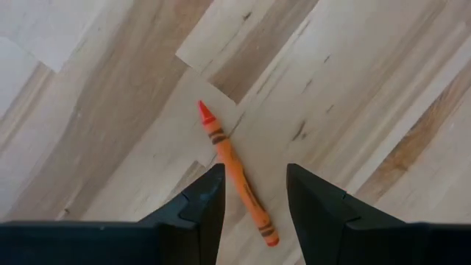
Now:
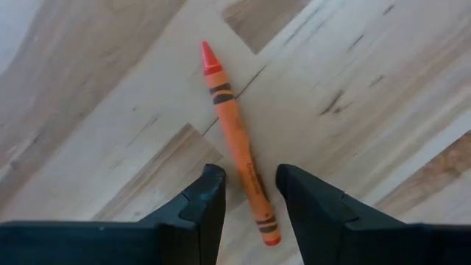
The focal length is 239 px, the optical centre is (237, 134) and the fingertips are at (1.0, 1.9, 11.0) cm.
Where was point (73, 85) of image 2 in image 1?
[108, 144]
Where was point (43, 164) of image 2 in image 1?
[88, 207]
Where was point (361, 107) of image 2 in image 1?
[322, 130]
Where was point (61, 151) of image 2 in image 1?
[101, 195]
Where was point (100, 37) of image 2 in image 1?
[126, 107]
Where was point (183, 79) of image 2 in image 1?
[188, 129]
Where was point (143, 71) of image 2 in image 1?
[159, 127]
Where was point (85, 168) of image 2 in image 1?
[121, 205]
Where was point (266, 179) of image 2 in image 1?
[259, 194]
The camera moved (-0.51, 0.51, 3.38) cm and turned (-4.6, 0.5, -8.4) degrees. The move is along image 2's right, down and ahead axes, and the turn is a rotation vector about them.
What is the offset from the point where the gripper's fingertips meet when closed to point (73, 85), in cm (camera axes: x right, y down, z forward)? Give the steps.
Same point in image 1: (108, 144)
Lens distortion: small
Without the rotation = (108, 144) rotated by (4.6, -0.5, 8.4) degrees = (106, 106)
Shift in x = 106 - 73 = 33 px
Pixels from centre = 106 - 237 = -131 px
Depth = (focal length × move right - pixels from centre × move ahead) / shift = (239 × (-0.51) - (-131) × 3.38) / 33 = (-121.89 - (-442.78)) / 33 = 320.89 / 33 = 9.7 cm
Right of the camera = (x - centre x) × depth / focal length = (73 - 237) × 9.7 / 239 = -6.7 cm
Down from the camera = (y - centre y) × depth / focal length = (85 - 134) × 9.7 / 239 = -2.0 cm
From the fingertips = (right, down, depth) - fingertips = (-6.7, -2.0, 9.7) - (1.0, 1.9, 11.0) = (-7.7, -3.9, -1.3) cm
Would the fingertips close on that exact spot? no
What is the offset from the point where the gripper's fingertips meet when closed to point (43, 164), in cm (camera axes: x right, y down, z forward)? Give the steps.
Same point in image 1: (88, 207)
Lens distortion: small
Without the rotation = (88, 207) rotated by (4.6, -0.5, 8.4) degrees = (80, 165)
Shift in x = 80 - 43 = 37 px
Pixels from centre = 80 - 237 = -157 px
Depth = (focal length × move right - pixels from centre × move ahead) / shift = (239 × (-0.51) - (-157) × 3.38) / 37 = (-121.89 - (-530.66)) / 37 = 408.77 / 37 = 11.0 cm
Right of the camera = (x - centre x) × depth / focal length = (43 - 237) × 11.0 / 239 = -8.9 cm
Down from the camera = (y - centre y) × depth / focal length = (164 - 134) × 11.0 / 239 = 1.4 cm
From the fingertips = (right, down, depth) - fingertips = (-8.9, 1.4, 11.0) - (1.0, 1.9, 11.0) = (-9.9, -0.5, 0.0) cm
Would the fingertips close on that exact spot? no
